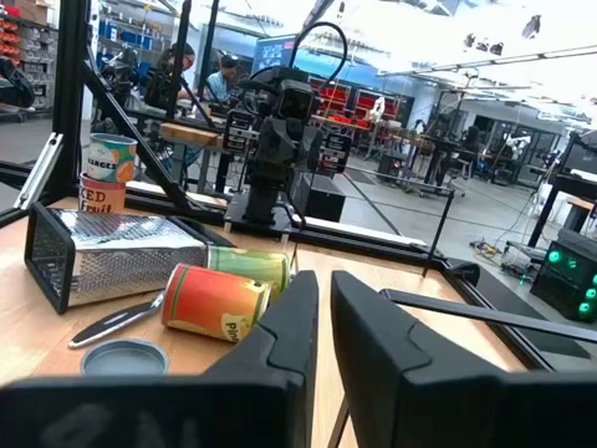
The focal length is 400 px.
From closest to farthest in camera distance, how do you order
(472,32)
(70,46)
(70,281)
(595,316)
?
(70,281) → (70,46) → (595,316) → (472,32)

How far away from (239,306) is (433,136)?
16.627ft

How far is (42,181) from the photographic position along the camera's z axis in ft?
2.091

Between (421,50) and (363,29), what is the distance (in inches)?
28.33

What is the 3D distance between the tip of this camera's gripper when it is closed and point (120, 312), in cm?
37.4

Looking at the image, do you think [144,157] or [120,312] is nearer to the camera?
[120,312]

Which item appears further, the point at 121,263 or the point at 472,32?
the point at 472,32

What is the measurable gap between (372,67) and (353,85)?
0.326 metres

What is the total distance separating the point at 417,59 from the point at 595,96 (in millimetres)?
2014

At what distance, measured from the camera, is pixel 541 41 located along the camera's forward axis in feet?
15.128

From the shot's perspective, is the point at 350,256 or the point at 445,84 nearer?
the point at 350,256

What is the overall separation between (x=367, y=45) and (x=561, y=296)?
132.67 inches

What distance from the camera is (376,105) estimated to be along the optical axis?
484.6 centimetres

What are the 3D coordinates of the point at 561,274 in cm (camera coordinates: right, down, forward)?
(206.8, 39.7, 321.2)

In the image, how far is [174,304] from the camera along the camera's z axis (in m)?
0.393

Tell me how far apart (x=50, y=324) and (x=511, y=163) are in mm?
5431

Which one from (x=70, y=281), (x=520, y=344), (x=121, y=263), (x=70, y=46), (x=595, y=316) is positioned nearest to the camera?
(x=70, y=281)

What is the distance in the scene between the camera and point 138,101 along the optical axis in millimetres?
2388

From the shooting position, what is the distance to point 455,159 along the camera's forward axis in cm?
491.8

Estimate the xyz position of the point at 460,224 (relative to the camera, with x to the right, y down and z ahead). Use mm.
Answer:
(1801, 8, 4549)

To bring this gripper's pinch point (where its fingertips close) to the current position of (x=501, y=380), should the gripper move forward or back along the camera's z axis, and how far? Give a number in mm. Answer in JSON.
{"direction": "back", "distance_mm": 70}

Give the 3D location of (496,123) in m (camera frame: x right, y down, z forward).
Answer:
(2.416, -1.221, 4.982)

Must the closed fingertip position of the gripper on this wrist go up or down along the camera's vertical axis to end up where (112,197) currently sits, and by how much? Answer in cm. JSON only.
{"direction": "up", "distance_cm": 5.7}

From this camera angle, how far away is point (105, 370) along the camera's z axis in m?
0.306

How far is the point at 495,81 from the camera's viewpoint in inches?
191.28

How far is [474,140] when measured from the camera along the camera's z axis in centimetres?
493.7

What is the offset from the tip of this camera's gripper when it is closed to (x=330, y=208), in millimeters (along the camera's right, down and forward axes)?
(206, -125, 2688)
